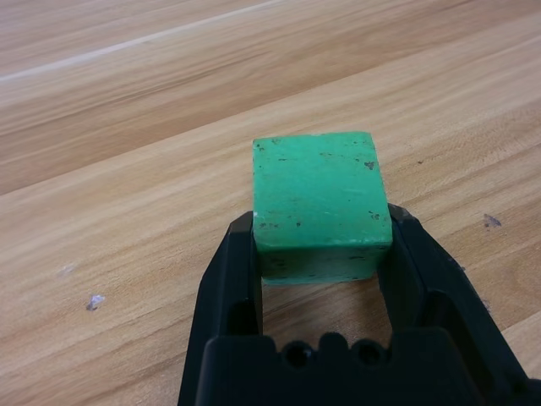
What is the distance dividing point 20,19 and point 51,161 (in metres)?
0.134

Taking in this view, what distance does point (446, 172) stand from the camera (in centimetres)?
15.1

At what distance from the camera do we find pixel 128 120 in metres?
0.173

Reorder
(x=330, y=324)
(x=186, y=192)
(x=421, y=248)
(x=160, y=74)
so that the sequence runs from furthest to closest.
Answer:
1. (x=160, y=74)
2. (x=186, y=192)
3. (x=330, y=324)
4. (x=421, y=248)

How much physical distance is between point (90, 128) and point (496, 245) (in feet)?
0.643

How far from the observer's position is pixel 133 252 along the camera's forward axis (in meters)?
0.136

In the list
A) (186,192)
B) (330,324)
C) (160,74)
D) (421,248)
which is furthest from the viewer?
(160,74)

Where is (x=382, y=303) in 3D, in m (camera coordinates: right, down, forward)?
(0.041, 0.037, 0.122)

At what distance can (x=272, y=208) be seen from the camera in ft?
0.321

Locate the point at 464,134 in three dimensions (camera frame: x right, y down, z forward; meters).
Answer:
(0.094, -0.033, 0.161)

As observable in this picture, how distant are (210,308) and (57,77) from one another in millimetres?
188

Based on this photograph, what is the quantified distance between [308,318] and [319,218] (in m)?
0.045

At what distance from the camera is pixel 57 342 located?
0.119 metres

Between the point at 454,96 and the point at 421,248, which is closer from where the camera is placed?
the point at 421,248

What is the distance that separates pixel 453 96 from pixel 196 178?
0.458ft

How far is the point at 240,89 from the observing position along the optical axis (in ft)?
0.598

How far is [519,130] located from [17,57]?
285mm

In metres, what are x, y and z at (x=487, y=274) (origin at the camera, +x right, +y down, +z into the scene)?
(0.083, 0.027, 0.127)

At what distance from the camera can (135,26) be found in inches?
8.47

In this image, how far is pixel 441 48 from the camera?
0.194 m

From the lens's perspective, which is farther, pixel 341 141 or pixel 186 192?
pixel 186 192

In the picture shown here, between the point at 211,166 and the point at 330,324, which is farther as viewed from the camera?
the point at 211,166

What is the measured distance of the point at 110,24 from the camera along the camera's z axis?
21.7 cm
